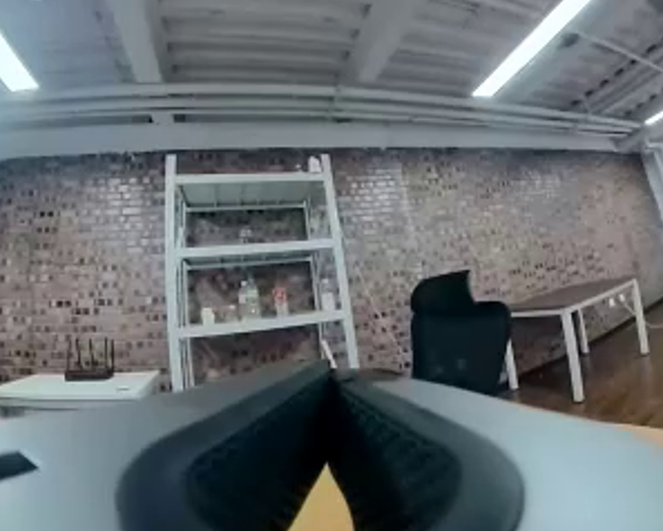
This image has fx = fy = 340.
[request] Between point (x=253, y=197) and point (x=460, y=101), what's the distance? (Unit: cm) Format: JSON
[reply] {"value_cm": 192.9}
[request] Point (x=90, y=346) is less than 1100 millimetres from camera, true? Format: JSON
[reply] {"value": false}
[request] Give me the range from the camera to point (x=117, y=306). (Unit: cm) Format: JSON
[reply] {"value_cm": 215.4}
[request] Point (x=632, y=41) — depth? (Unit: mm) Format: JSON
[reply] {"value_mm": 2215}
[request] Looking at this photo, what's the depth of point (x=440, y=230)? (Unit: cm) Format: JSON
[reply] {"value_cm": 288.5}
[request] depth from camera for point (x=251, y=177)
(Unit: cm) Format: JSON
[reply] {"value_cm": 187.8}
